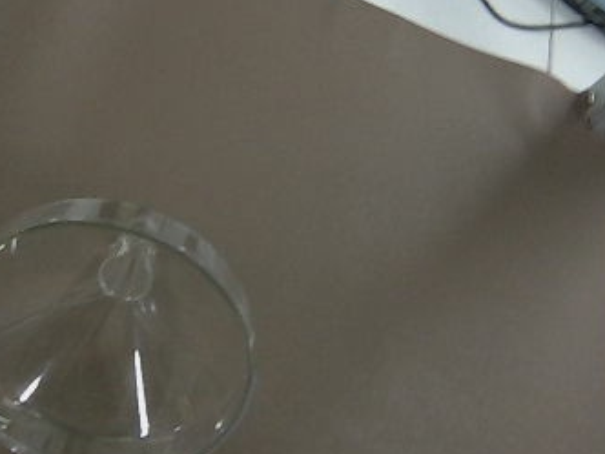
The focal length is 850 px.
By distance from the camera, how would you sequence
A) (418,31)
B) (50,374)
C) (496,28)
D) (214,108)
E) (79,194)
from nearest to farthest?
1. (50,374)
2. (79,194)
3. (214,108)
4. (418,31)
5. (496,28)

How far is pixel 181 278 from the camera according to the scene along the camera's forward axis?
0.380 meters

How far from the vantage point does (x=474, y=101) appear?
0.465 meters

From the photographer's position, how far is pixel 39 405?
34.1 cm

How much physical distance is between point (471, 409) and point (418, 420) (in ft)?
0.084

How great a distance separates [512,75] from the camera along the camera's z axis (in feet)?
1.575

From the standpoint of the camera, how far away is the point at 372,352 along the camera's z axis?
0.388m

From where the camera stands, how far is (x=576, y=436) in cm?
39.6

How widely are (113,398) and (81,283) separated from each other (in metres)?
0.053

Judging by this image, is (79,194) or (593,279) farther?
(593,279)

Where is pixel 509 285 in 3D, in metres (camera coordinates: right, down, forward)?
(0.098, 0.028, 0.421)

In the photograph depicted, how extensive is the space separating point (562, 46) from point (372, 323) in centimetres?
41.0

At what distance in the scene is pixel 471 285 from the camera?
415mm

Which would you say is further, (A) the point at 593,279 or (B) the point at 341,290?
(A) the point at 593,279

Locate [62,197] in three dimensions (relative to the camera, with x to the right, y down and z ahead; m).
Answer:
(-0.110, -0.013, 0.382)

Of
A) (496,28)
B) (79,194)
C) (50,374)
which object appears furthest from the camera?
(496,28)

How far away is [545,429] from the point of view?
39.3 cm

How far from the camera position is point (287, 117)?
0.431 meters

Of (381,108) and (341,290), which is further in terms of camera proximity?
(381,108)

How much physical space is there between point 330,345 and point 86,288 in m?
0.111

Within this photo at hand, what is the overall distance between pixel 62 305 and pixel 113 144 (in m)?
0.084

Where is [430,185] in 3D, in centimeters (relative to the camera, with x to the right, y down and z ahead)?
(6.4, -2.1, 43.4)
